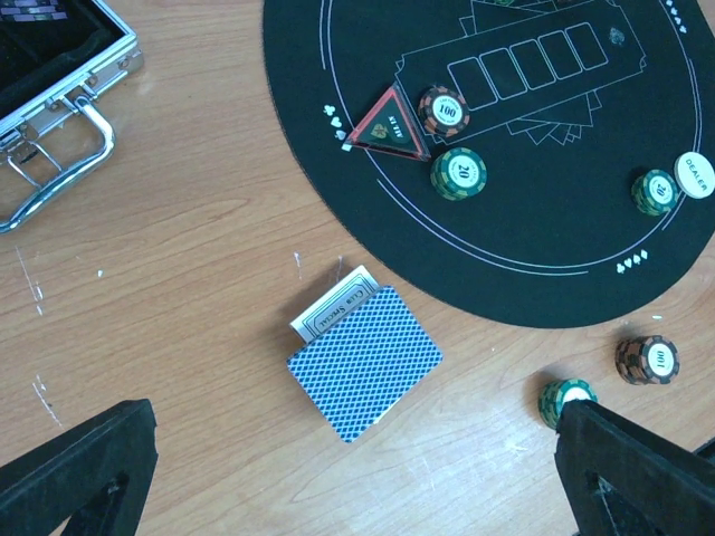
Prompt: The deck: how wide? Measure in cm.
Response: That'd be about 8.4 centimeters.

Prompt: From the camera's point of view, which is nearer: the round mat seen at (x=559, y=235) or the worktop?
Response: Going with the worktop.

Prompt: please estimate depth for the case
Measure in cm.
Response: Around 27.3 centimeters.

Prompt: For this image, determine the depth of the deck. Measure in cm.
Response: Looks like 27.9 centimeters.

